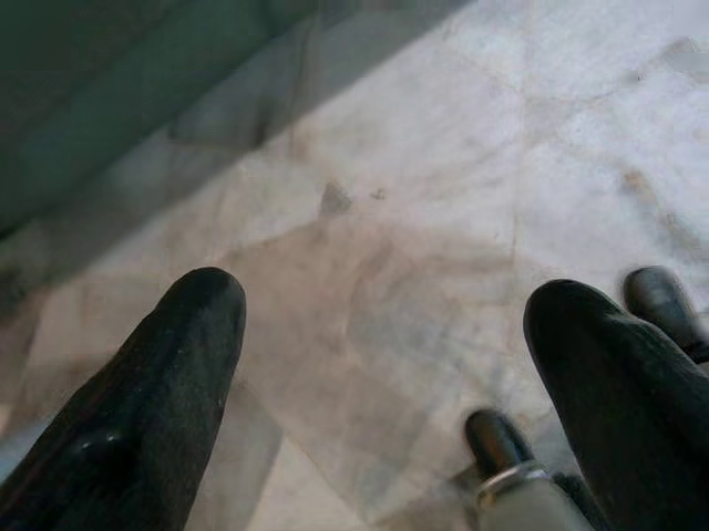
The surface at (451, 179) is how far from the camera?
0.658 meters or so.
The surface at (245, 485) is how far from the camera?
0.674 meters or so.
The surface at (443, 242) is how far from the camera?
0.654 meters or so.
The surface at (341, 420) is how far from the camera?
0.657 meters or so.
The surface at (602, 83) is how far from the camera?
0.632 meters or so.
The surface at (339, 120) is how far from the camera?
0.696 meters or so.
